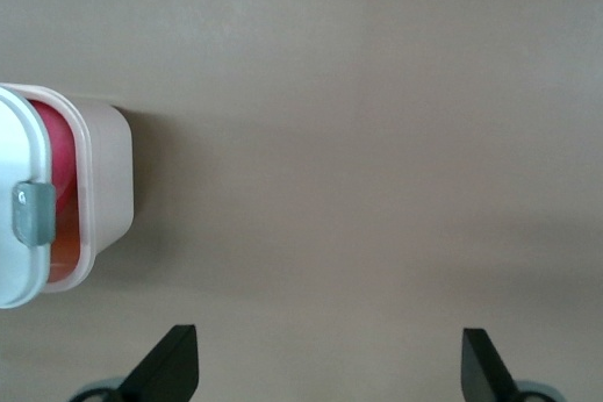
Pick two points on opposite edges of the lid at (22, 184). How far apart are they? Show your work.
Actual span ≈ 21.6 cm
Opposite edges: (22, 98), (22, 303)
Span in pixels = 303 - 98 = 205 px
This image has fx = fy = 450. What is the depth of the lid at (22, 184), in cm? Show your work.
Distance from the camera = focal length × actual span / span in pixels = 450 × 21.6 / 205 = 47.4 cm
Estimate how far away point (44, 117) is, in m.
0.473
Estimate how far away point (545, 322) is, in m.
0.639
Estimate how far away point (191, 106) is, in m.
0.612
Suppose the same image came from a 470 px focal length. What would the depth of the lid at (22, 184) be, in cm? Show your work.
Distance from the camera = focal length × actual span / span in pixels = 470 × 21.6 / 205 = 49.5 cm
